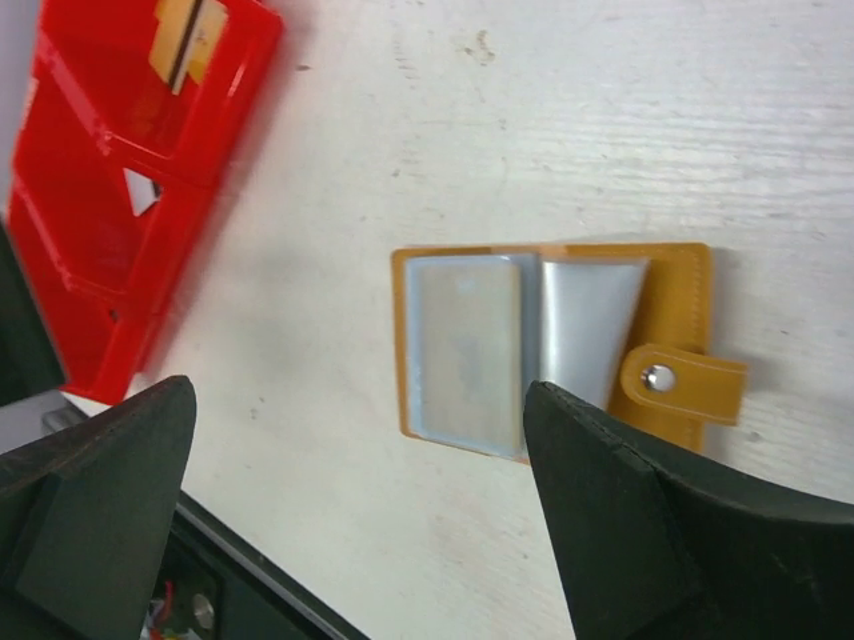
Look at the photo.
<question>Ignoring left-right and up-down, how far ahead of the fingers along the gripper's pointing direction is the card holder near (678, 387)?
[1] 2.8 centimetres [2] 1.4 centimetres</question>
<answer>1</answer>
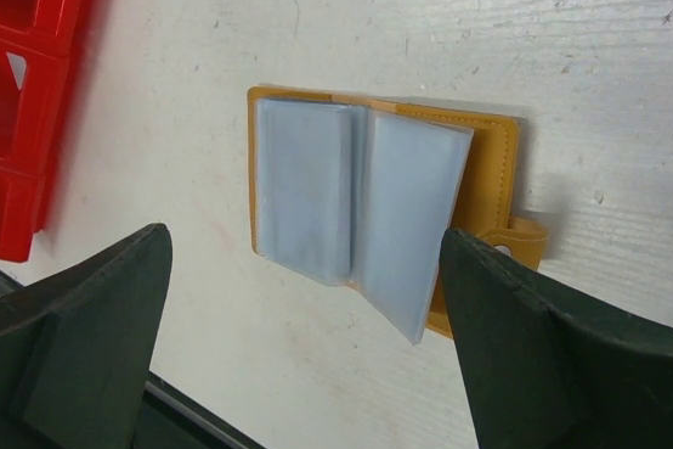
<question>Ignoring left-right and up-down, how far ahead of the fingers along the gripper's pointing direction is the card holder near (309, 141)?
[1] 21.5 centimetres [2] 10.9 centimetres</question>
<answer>2</answer>
